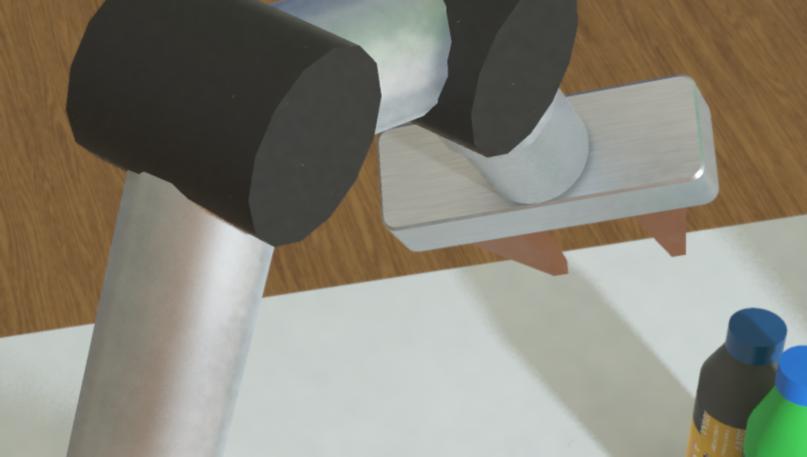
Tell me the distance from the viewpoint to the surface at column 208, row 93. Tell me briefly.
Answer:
73.9 cm, roughly.
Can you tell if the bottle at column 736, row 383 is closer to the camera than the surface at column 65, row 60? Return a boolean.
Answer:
True
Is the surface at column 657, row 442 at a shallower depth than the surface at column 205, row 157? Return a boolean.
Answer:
False
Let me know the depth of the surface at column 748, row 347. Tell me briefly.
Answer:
Around 117.1 cm.
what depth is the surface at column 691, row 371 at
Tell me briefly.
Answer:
Estimated at 133.0 cm.
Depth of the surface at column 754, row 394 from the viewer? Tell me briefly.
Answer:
About 118.2 cm.
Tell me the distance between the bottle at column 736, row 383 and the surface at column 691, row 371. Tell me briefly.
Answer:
That's roughly 14.7 cm.
